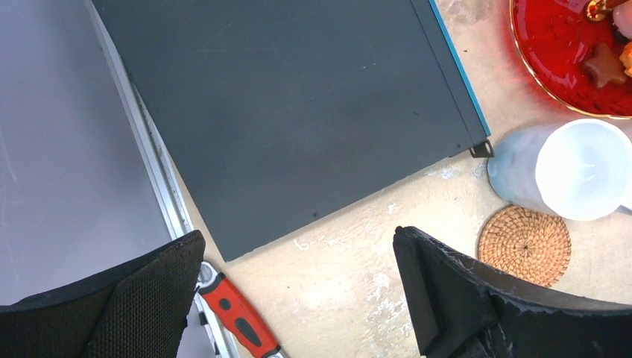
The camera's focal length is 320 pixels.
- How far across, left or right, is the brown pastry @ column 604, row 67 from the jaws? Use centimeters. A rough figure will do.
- Right by 31 cm.
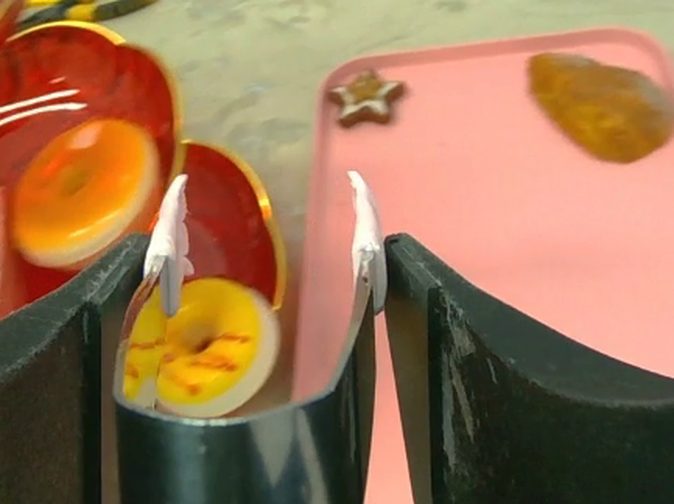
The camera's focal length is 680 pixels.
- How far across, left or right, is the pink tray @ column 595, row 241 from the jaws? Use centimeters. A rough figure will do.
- Right by 17 cm.
